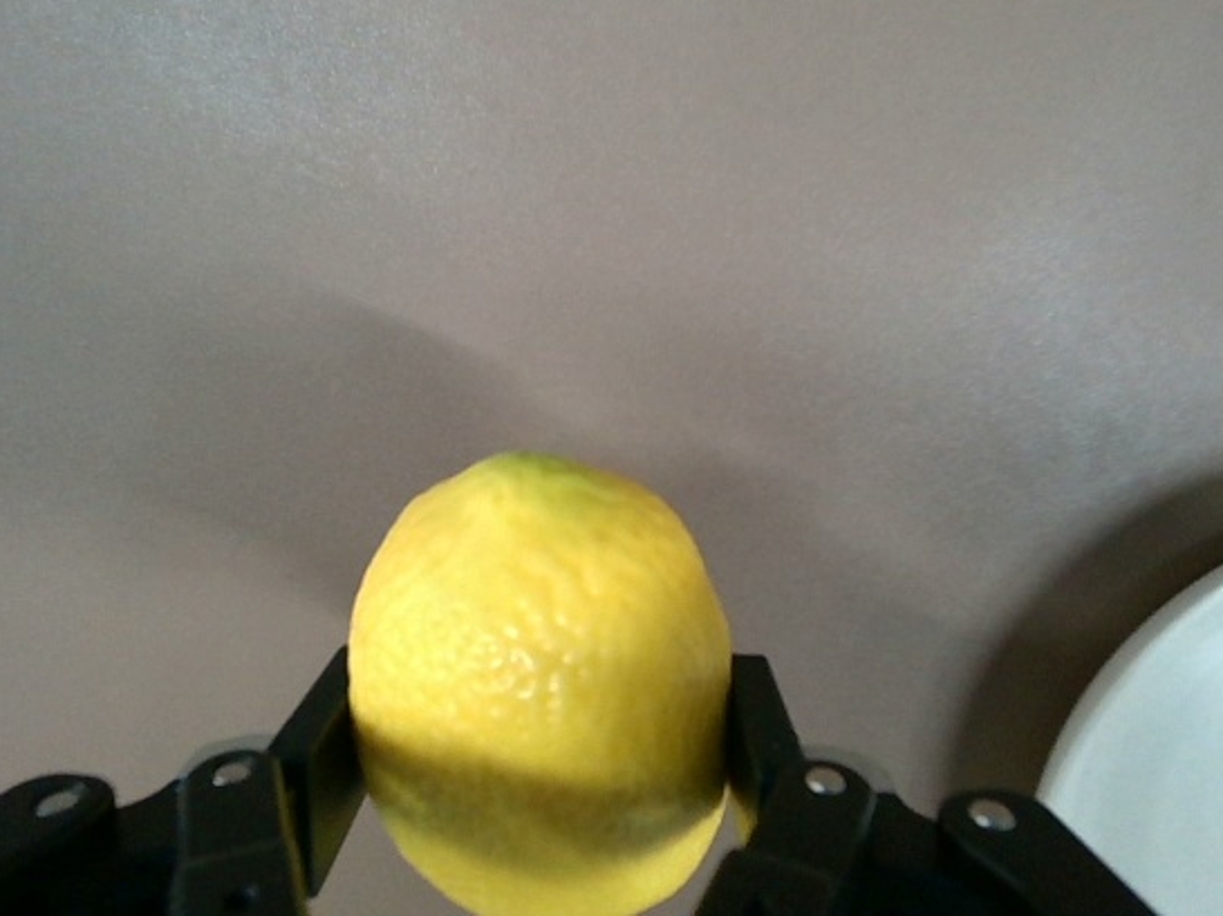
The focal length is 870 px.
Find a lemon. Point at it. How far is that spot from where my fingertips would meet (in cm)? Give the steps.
Where the fingertips would meet: at (552, 716), depth: about 16.4 cm
Lemon: at (538, 646), depth: about 11.5 cm
Ahead = object depth - fingertip depth = 11.5 - 16.4 = -4.9 cm
Right of the fingertips: about 0.1 cm
Down from the fingertips: about -2.8 cm
Straight-line distance = sqrt(ahead^2 + right^2 + down^2) = sqrt((-4.9)^2 + 0.1^2 + (-2.8)^2) = 5.6 cm
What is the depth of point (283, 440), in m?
0.22
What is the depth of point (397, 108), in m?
0.21
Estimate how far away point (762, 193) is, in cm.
21.0
